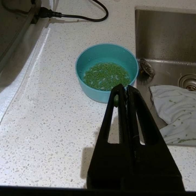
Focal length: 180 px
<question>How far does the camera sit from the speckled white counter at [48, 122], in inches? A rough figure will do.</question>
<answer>about 12 inches</answer>
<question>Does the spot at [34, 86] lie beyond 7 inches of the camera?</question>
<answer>yep</answer>
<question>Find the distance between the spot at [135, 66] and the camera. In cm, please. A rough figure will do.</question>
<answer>about 30 centimetres</answer>
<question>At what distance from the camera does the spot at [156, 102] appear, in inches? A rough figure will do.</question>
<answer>about 21 inches</answer>
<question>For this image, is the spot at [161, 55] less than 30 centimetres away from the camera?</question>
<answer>nope</answer>
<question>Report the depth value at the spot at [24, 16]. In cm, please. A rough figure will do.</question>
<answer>about 34 centimetres</answer>
